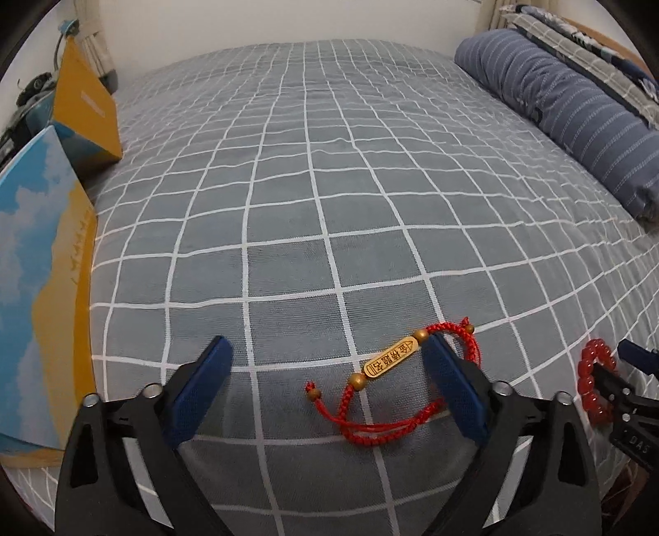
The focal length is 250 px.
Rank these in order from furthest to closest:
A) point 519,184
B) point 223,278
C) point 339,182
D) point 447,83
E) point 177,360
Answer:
point 447,83, point 519,184, point 339,182, point 223,278, point 177,360

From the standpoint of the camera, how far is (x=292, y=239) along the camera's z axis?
154 mm

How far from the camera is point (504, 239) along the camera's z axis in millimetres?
162

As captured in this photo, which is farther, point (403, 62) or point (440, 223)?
point (403, 62)

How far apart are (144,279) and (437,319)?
0.18 meters

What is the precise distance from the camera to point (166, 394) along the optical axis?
0.207ft

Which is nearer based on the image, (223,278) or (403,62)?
(223,278)

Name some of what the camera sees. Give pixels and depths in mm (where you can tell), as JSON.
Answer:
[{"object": "blue-and-orange box", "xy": [41, 268]}, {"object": "red cord bracelet", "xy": [371, 433]}, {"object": "grey checked bedcover", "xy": [330, 186], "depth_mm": 186}, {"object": "striped blue pillow", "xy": [577, 116]}]

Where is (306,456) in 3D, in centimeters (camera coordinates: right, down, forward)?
(-0.9, 8.0, 8.8)

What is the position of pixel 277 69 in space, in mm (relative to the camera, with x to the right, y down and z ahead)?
(-143, -574, 543)

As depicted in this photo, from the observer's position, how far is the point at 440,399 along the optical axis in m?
0.10

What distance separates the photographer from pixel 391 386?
106mm

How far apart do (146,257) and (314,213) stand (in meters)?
0.12

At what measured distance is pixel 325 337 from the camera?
0.400ft

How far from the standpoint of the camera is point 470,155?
0.791ft

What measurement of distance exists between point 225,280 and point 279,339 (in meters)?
0.05

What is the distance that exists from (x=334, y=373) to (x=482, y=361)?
7.9 cm

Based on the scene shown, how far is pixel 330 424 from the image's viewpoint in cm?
9.7
